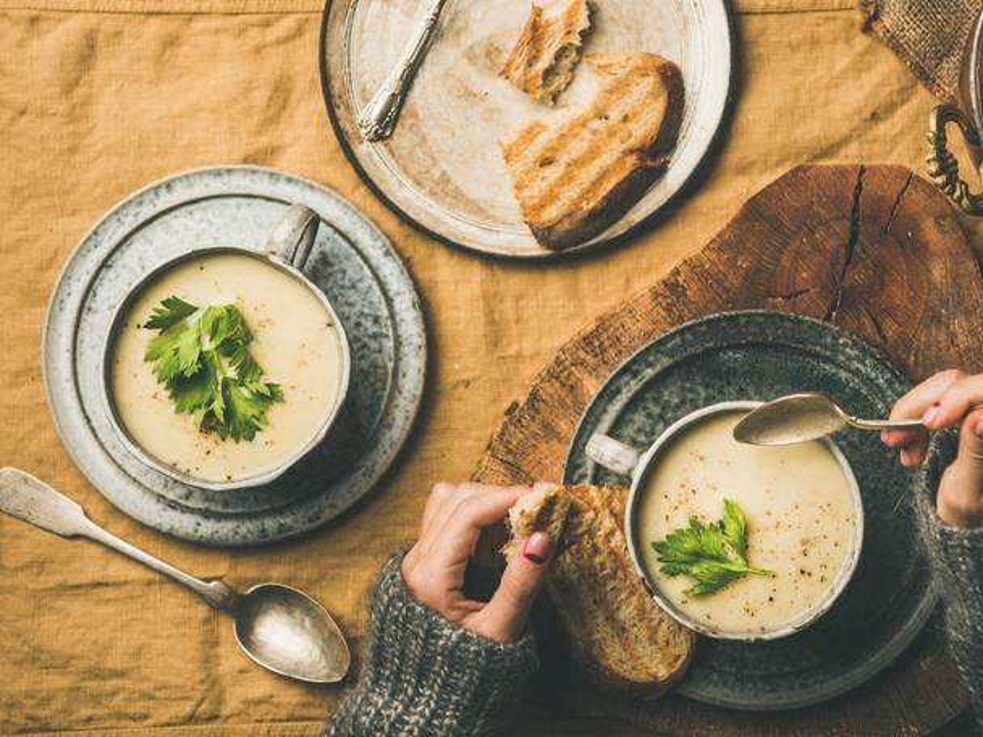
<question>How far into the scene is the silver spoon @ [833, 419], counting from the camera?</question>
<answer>roughly 74.6 centimetres</answer>
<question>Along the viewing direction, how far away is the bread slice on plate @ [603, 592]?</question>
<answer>roughly 79.5 centimetres</answer>
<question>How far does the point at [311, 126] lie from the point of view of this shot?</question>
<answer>roughly 87.0 centimetres</answer>
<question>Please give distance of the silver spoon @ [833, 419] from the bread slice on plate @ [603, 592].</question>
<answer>roughly 15.6 centimetres</answer>
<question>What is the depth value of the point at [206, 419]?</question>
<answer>roughly 79.5 centimetres</answer>
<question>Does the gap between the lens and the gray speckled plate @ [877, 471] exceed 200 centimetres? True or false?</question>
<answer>false</answer>
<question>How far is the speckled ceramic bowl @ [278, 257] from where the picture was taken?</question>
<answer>roughly 78.6 centimetres</answer>
